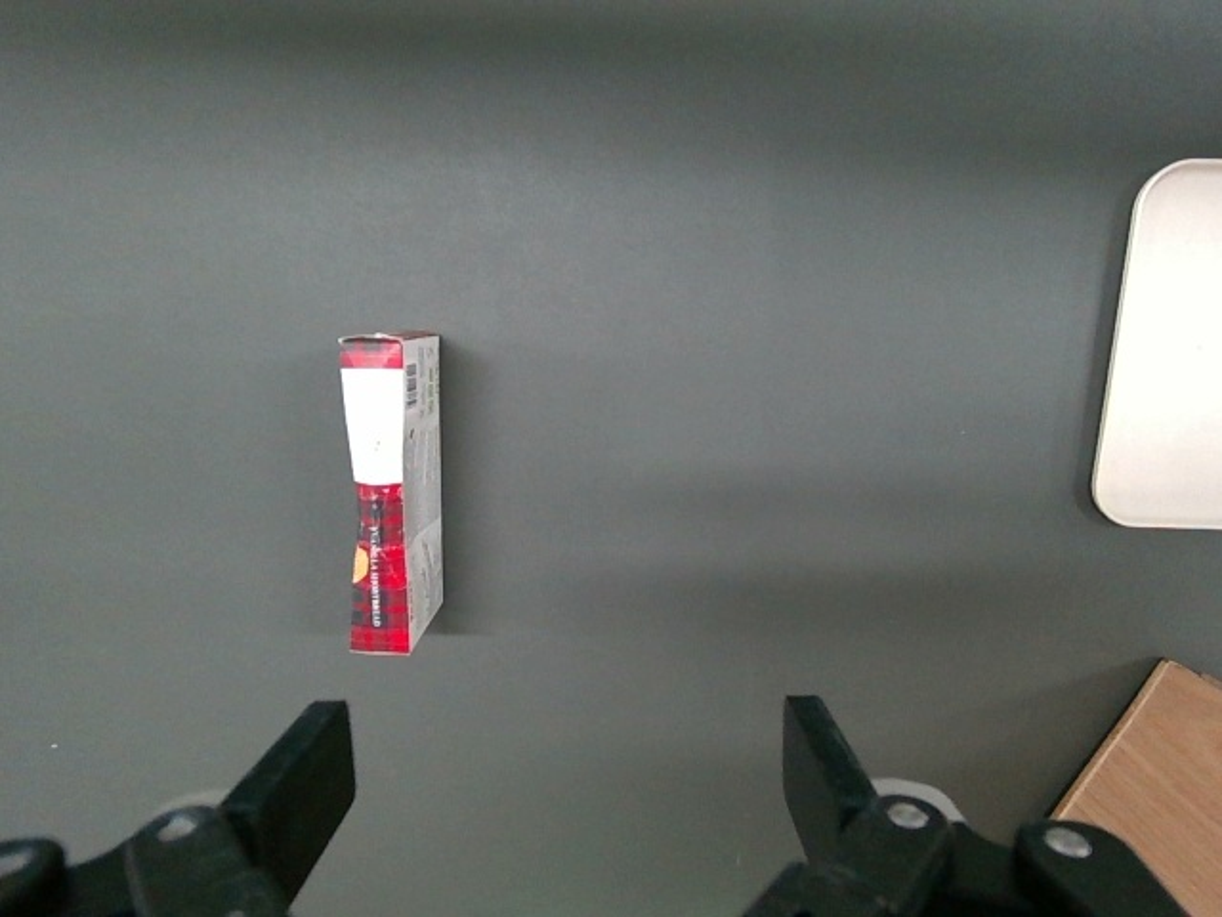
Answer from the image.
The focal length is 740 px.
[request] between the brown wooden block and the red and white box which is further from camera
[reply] The brown wooden block.
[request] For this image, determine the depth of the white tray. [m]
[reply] 0.540 m.
